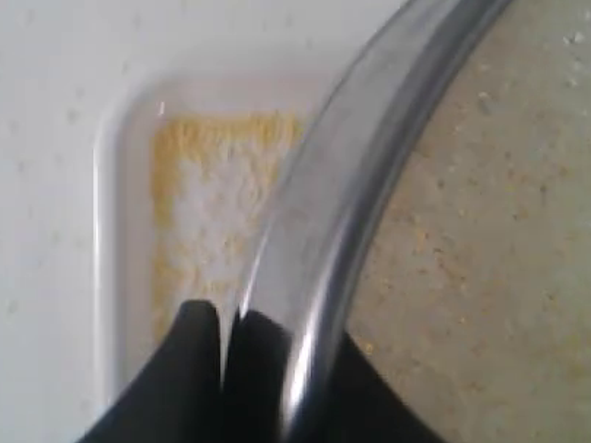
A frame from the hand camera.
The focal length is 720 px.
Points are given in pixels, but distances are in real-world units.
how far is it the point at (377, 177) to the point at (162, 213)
14.6 cm

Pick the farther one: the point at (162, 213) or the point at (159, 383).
the point at (162, 213)

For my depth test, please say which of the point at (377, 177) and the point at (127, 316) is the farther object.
the point at (127, 316)

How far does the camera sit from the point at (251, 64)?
23.4 cm

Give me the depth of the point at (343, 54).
24.6 cm

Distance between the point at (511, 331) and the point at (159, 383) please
8.2 cm

